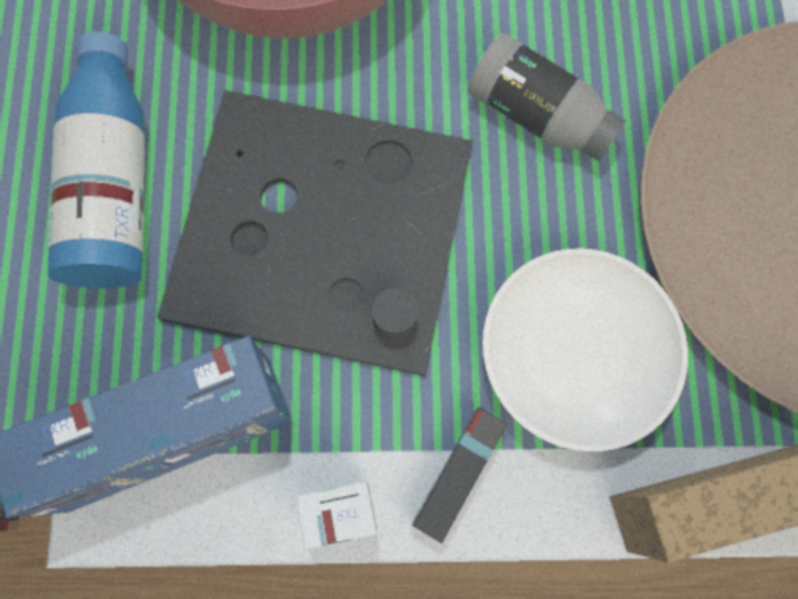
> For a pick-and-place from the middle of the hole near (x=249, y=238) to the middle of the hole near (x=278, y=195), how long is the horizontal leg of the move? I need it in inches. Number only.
1.3
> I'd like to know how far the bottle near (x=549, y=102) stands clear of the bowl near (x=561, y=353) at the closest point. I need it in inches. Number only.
2.5
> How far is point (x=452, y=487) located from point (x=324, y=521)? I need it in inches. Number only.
3.4
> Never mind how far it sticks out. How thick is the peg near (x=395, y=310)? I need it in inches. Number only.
1.0
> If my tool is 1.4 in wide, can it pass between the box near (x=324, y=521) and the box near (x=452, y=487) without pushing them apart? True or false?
False.
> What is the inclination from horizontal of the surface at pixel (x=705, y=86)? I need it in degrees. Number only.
24
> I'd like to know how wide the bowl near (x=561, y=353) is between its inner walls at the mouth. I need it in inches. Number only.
4.4
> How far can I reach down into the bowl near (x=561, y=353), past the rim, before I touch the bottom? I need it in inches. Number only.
1.0
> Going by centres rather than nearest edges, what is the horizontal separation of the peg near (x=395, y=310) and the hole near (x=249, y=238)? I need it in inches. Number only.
4.1
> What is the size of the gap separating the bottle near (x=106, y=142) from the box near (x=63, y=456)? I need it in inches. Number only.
2.8
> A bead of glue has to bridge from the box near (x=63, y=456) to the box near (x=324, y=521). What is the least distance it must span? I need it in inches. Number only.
1.7
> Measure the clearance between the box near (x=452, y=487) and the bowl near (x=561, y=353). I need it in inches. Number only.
0.3
